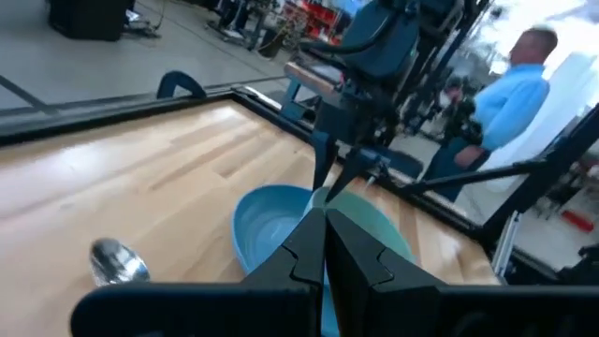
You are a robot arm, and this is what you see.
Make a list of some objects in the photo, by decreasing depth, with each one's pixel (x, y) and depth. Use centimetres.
black bin: [272, 41], 460.2 cm
blue bowl: [264, 218], 42.1 cm
metal spoon: [112, 262], 26.2 cm

